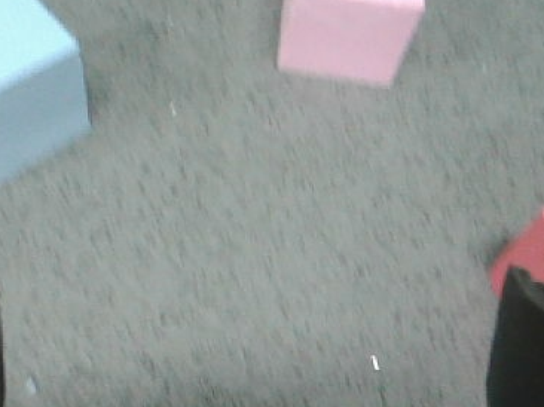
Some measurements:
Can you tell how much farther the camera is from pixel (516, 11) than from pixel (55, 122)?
10.7 cm.
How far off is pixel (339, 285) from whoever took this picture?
33.3 cm.
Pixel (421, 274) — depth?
34.2 cm.
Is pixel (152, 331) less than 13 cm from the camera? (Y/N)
N.
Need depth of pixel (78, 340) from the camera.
30.4 cm.
